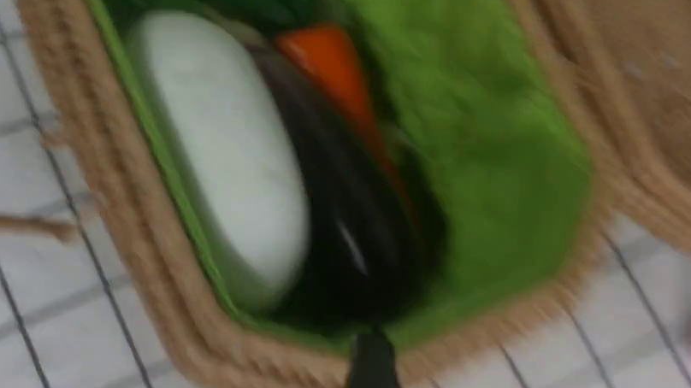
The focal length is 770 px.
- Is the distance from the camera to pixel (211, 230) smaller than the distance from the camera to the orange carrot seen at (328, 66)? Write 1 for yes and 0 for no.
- 1
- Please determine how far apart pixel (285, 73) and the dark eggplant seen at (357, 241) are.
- around 7.7 centimetres
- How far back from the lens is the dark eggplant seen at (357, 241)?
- around 31.5 centimetres
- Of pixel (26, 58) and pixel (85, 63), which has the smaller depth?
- pixel (85, 63)
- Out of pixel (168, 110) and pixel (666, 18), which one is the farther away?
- pixel (666, 18)
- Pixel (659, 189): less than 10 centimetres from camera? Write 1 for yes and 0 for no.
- 0
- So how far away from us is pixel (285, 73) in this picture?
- around 32.6 centimetres
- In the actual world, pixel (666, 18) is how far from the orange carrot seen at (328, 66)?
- around 17.5 centimetres
